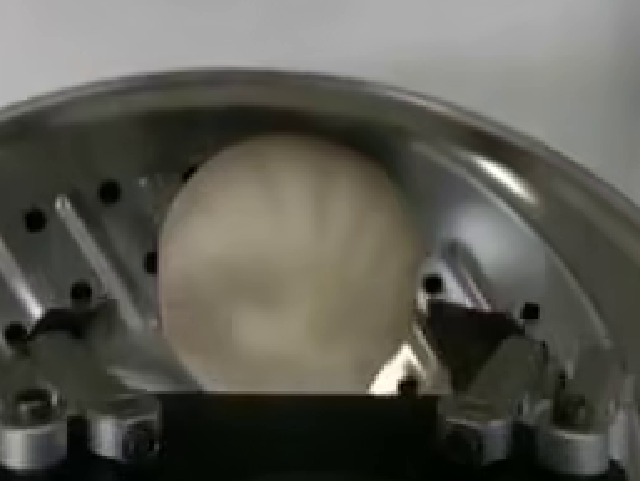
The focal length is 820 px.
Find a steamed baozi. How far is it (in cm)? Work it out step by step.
Location: (277, 252)
Edge pixels: (158, 262), (422, 262)
Span in the image = 422 − 158 = 264 px
True span ≈ 7.2 cm
Depth = focal length × true span ÷ span in the image = 820 × 7.2 ÷ 264 = 22.4 cm
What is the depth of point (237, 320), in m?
0.205
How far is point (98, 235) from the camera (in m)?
0.243
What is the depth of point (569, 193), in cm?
18.5
